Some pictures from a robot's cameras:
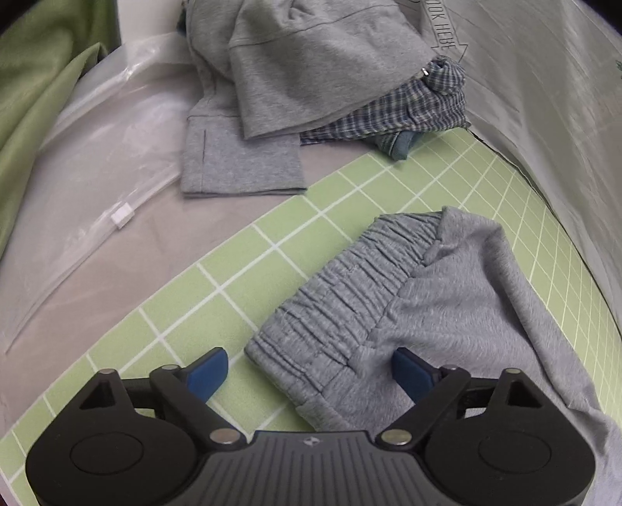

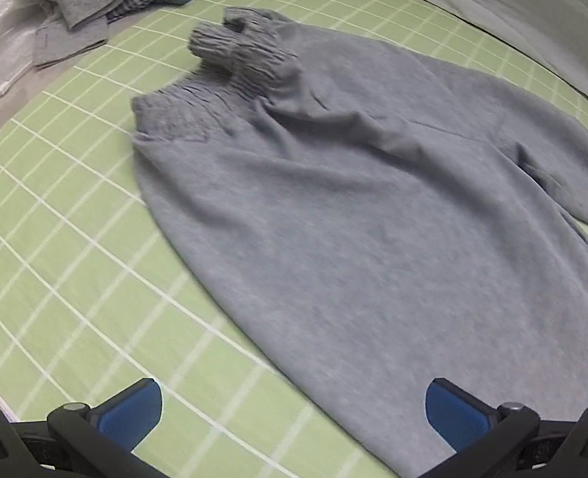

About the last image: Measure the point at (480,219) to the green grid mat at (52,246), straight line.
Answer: 32.4 cm
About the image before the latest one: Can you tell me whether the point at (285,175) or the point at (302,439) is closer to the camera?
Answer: the point at (302,439)
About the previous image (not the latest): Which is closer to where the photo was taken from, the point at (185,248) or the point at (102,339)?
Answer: the point at (102,339)
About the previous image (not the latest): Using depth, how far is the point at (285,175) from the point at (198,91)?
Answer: 14.7 cm
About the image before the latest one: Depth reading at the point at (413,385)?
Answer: 12.0 cm
